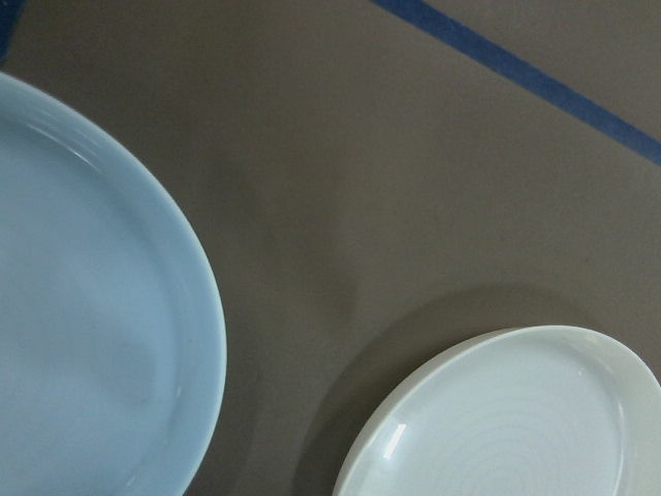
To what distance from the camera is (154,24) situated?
16.1 centimetres

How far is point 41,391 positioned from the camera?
0.162m

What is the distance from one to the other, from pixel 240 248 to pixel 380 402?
0.089 meters

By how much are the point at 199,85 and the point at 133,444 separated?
129mm

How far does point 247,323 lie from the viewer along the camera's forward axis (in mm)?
185

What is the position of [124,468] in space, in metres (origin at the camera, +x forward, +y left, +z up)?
(0.173, 0.073, -0.076)

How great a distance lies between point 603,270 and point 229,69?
19.2cm

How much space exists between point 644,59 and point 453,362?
0.537 ft

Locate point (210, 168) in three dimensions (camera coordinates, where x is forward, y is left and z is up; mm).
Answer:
(172, 42, 31)

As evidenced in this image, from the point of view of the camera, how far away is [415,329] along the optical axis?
0.207m

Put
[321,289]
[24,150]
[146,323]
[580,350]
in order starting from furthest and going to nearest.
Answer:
1. [580,350]
2. [321,289]
3. [146,323]
4. [24,150]

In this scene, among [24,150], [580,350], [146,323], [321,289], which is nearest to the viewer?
[24,150]

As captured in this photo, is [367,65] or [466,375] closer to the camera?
[367,65]

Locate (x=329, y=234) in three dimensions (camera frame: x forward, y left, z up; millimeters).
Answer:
(189, 0, 9)

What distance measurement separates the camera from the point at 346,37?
0.593 ft

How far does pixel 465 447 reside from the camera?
21.9 cm

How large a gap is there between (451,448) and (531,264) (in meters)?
0.090

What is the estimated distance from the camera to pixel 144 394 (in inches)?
6.74

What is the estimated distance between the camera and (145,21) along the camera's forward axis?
0.527 ft

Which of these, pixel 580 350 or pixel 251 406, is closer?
pixel 251 406

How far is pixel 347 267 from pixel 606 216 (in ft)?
0.429

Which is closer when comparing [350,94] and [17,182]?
[17,182]

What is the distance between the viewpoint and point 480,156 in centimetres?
20.4
